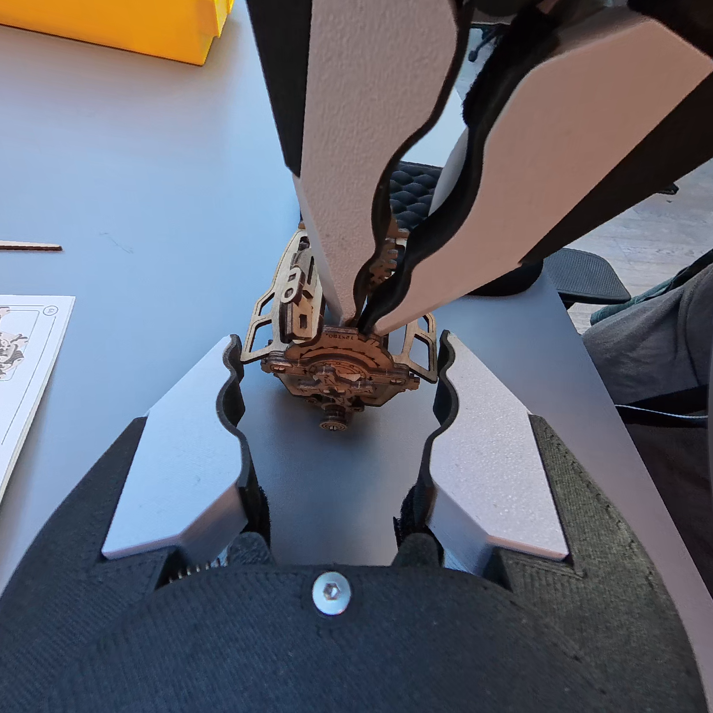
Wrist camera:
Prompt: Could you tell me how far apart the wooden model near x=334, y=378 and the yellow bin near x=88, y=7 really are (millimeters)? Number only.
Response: 407

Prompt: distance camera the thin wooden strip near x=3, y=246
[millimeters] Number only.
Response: 174

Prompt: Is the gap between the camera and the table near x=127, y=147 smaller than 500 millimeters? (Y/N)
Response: Y

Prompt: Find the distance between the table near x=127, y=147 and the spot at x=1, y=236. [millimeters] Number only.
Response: 110

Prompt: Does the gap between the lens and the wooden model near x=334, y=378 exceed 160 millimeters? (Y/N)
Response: N

